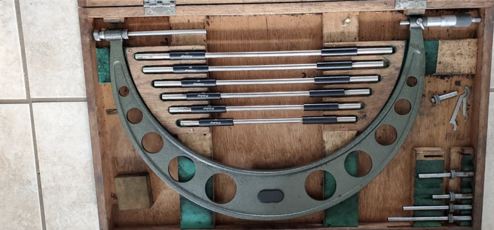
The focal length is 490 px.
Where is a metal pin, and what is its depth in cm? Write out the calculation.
Position in the image: (265, 55)
Opposite edges: (134, 57), (393, 50)
Span in pixels = √((393 - 134)² + (57 - 50)²) = 259 px
True span ≈ 41.6 cm
Depth = focal length · true span / span in pixels = 490 · 41.6 / 259 = 78.7 cm
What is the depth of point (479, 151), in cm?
80.4
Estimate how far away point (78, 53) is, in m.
0.806
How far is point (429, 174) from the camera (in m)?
0.813
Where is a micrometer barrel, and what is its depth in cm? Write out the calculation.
Position in the image: (446, 20)
Opposite edges: (399, 22), (479, 20)
Span in pixels = √((479 - 399)² + (22 - 20)²) = 80 px
True span ≈ 12.6 cm
Depth = focal length · true span / span in pixels = 490 · 12.6 / 80 = 77.2 cm
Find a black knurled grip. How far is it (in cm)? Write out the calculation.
Position in the image: (335, 65)
Opposite edges: (317, 66), (351, 65)
Span in pixels = √((351 - 317)² + (66 - 65)²) = 34 px
True span ≈ 5.5 cm
Depth = focal length · true span / span in pixels = 490 · 5.5 / 34 = 79.3 cm
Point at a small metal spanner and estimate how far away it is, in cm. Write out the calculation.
Position in the image: (457, 107)
Opposite edges: (453, 129), (468, 87)
Span in pixels = √((468 - 453)² + (129 - 87)²) = 45 px
True span ≈ 7.5 cm
Depth = focal length · true span / span in pixels = 490 · 7.5 / 45 = 81.7 cm
